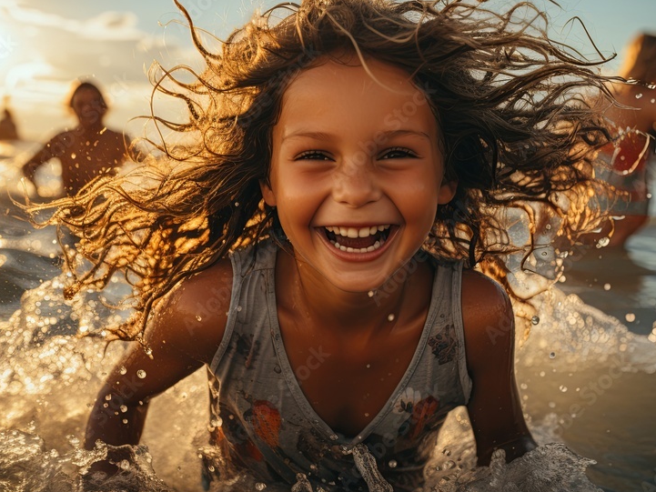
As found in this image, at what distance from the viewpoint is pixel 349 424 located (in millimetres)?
2621

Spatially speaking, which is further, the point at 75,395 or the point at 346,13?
the point at 75,395

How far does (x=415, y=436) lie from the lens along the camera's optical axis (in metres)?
2.71

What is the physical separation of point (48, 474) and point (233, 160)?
1.35m

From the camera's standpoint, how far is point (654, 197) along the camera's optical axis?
38.1ft

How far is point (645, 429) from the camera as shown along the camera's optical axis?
11.9 feet

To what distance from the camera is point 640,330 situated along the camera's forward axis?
4.80 meters

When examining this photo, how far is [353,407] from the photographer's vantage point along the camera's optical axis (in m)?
2.61

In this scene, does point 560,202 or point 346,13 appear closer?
point 346,13

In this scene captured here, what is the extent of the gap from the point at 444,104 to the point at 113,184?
132 cm

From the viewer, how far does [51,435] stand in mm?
3316

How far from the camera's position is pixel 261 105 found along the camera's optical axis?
2534 millimetres

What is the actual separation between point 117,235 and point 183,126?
537mm

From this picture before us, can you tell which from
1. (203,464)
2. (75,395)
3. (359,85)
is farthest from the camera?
(75,395)

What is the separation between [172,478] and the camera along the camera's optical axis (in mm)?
3125

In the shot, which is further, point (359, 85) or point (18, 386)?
point (18, 386)

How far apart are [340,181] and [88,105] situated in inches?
192

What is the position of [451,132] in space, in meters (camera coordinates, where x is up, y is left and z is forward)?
(0.39, -0.42, 2.56)

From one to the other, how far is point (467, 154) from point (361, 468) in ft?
3.85

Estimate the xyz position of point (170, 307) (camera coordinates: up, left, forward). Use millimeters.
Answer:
(-209, 532, 2535)

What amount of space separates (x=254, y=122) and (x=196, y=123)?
1.14ft

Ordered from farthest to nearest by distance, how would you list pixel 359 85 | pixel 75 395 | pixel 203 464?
pixel 75 395 > pixel 203 464 > pixel 359 85

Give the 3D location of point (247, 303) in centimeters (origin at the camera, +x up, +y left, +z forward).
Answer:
(-20, 28, 258)
